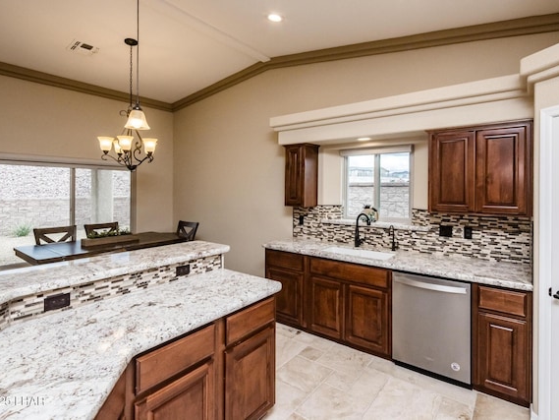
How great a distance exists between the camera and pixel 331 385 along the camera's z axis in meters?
2.49

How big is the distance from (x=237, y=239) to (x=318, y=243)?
5.16 feet

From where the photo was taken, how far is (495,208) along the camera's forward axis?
2.46 metres

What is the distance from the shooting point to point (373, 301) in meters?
2.85

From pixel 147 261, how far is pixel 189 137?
4.18 metres

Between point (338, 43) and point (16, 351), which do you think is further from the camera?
point (338, 43)

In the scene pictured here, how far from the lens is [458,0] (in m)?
2.51

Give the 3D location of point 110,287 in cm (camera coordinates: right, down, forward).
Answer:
(-95, 44, 181)

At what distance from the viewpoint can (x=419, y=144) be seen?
3.26m

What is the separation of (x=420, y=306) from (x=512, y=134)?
1536mm

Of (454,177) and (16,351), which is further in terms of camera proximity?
(454,177)

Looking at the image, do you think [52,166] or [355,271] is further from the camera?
[52,166]

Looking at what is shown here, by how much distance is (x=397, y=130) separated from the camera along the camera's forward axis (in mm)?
2942

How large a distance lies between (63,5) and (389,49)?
3.22m

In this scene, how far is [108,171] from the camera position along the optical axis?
210 inches

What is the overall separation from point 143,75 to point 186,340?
4.42 meters

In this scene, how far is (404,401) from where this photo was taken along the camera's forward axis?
7.47 feet

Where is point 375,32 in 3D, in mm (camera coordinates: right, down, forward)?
(985, -1805, 3166)

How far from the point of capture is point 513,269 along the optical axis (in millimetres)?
2469

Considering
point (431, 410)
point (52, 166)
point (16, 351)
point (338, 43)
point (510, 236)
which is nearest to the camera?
point (16, 351)

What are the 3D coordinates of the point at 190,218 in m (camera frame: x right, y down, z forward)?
(-1.62, 0.16, 5.77)

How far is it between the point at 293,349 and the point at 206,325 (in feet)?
5.68

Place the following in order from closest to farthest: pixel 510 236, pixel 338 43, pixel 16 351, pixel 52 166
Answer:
pixel 16 351 < pixel 510 236 < pixel 338 43 < pixel 52 166
